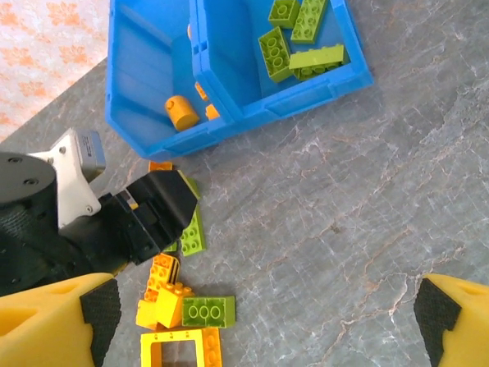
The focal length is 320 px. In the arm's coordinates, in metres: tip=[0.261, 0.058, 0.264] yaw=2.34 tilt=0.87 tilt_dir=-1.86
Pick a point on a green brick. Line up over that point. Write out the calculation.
Green brick: at (208, 311)
Where the gripper would land: (399, 266)
Gap right in the picture ≈ -0.207 m
Gap up in the picture ≈ -0.051 m
Picture right, in the arm's axes = (cos(yaw), sin(yaw)) = (cos(2.34), sin(2.34)) = (-0.696, 0.718)
Picture up, in the arm's axes = (-sin(yaw), cos(yaw)) = (-0.718, -0.696)
Move = gap right * picture right + gap up * picture up = -0.207 * (-0.696, 0.718) + (-0.051) * (-0.718, -0.696) = (0.181, -0.113) m
Goal = tip + move = (0.261, 0.058) + (0.181, -0.113) = (0.442, -0.055) m
Length of the move = sqrt(0.181^2 + (-0.113)^2) = 0.213 m
Lined up to begin with (within 0.02 m)? 0.213 >= 0.02, so no
